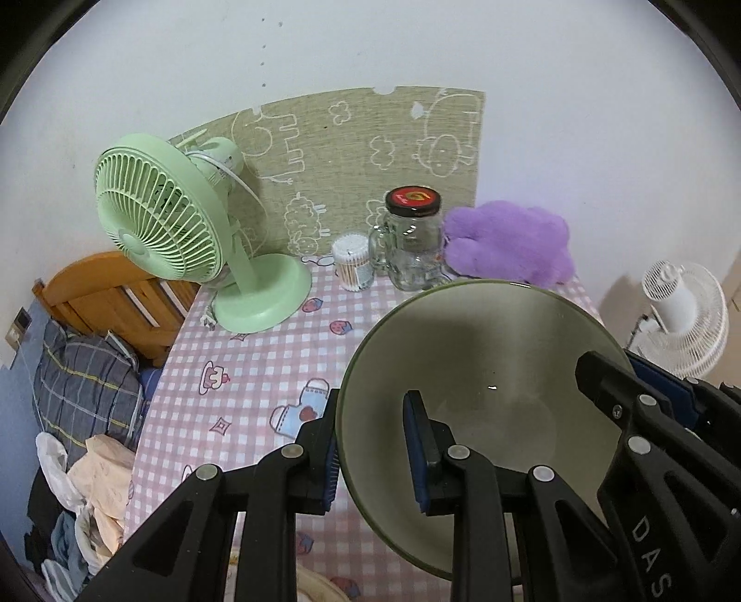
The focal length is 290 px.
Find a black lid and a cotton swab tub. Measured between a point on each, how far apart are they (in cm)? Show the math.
Black lid: at (414, 209), depth ≈ 31.7 cm
Cotton swab tub: at (352, 262), depth ≈ 38.8 cm
Gap across the image ≈ 9.3 cm
Depth gap = 38.8 − 31.7 = 7.1 cm
Total distance = √(gap across the image² + depth gap²) = √(9.3² + 7.1²) = 11.7 cm
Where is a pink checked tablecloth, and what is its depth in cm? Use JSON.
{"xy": [260, 352], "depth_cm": 37.4}
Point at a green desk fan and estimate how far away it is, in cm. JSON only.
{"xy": [176, 222], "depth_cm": 20.3}
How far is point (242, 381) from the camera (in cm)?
34.7
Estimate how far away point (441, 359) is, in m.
0.129
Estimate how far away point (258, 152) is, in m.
0.350
